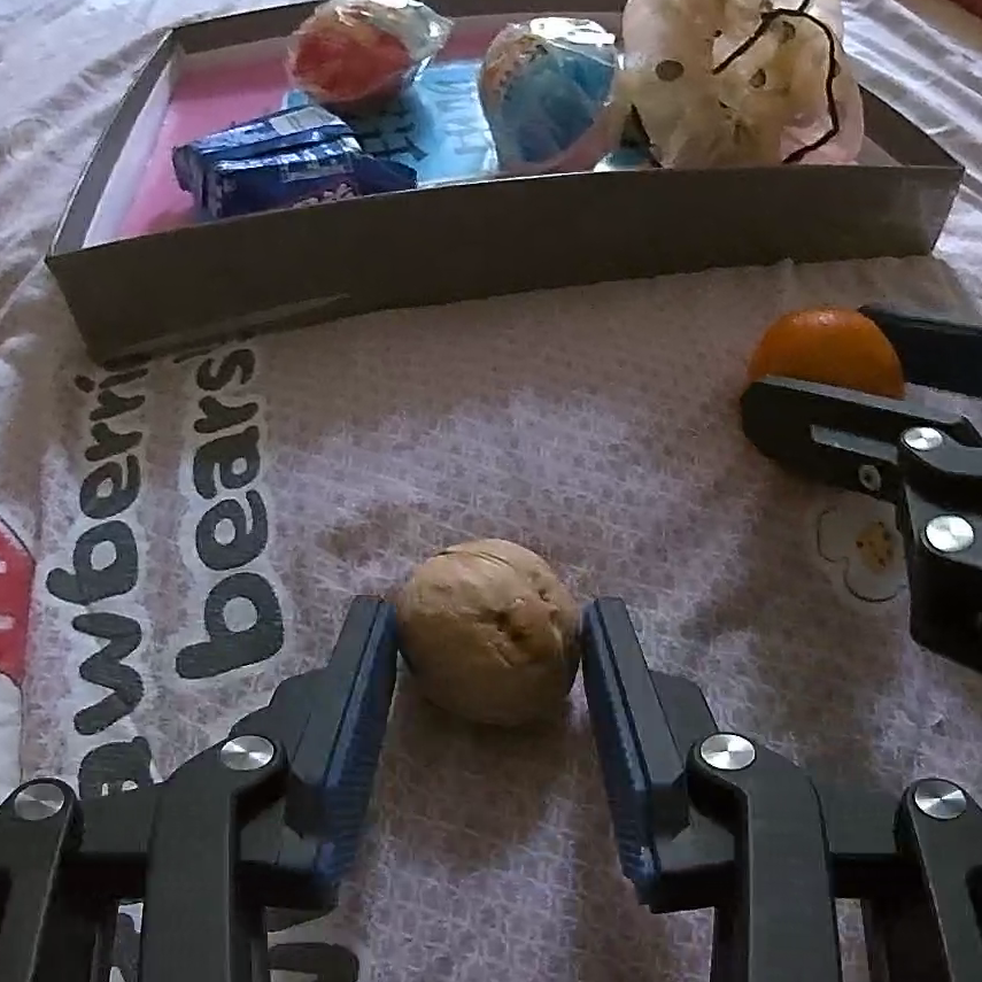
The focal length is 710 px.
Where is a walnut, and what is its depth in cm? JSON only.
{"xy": [488, 643], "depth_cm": 11.4}
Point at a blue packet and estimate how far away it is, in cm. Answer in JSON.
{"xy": [286, 179], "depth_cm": 19.7}
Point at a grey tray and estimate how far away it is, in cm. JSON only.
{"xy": [509, 244], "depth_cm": 19.0}
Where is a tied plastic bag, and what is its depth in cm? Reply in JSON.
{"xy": [736, 70], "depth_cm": 20.6}
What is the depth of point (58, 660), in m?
0.123
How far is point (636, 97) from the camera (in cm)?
20.6
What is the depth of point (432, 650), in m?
0.116
